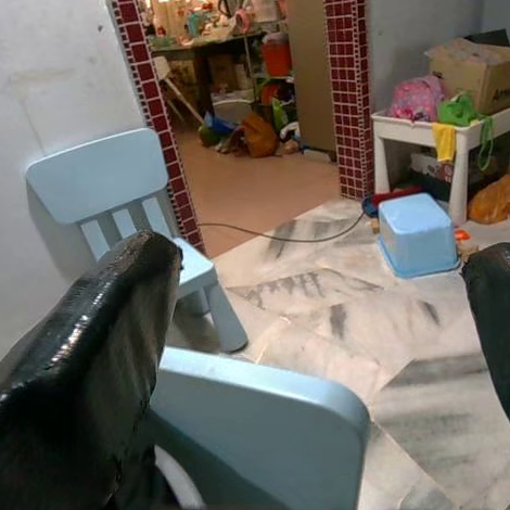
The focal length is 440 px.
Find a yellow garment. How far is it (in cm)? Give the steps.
Location: (444, 131)
Edge pixels: (443, 124), (448, 160)
Span in the image = √((448 - 443)² + (160 - 124)²) = 36 px
Actual span ≈ 13.1 cm
Distance = focal length · actual span / span in the image = 440 · 13.1 / 36 = 160.1 cm
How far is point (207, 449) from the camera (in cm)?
39.3
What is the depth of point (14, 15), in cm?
105.6
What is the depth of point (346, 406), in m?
0.32
